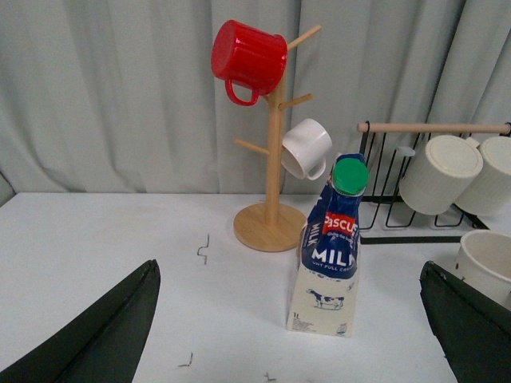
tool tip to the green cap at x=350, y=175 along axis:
16 cm
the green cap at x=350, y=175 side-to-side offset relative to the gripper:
Right 7 cm
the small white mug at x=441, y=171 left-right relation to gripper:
Right
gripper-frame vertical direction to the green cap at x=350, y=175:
Down
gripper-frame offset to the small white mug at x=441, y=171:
Right 23 cm / down 11 cm / forward 30 cm
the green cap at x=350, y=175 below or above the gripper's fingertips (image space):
Above
